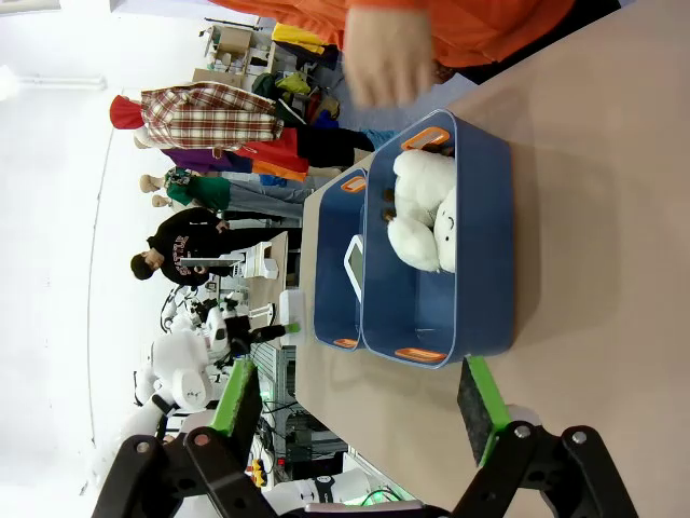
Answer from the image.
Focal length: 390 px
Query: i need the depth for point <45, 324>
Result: Point <45, 324> sits 12.3 feet from the camera.
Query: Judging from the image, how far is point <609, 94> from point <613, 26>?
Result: The 3D distance between point <609, 94> and point <613, 26> comes to 0.3 feet.
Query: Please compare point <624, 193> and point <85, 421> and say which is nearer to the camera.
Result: Point <624, 193> and point <85, 421> differ in depth, and the closer of them is point <624, 193>.
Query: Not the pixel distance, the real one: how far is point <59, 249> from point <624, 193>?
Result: A string stretched from point <59, 249> to point <624, 193> would measure 17.7 feet.
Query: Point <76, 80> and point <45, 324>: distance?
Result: The distance from point <76, 80> to point <45, 324> is 10.2 feet.
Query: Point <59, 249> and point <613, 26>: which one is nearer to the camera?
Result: Of point <59, 249> and point <613, 26>, the one in front from the camera's view is point <613, 26>.
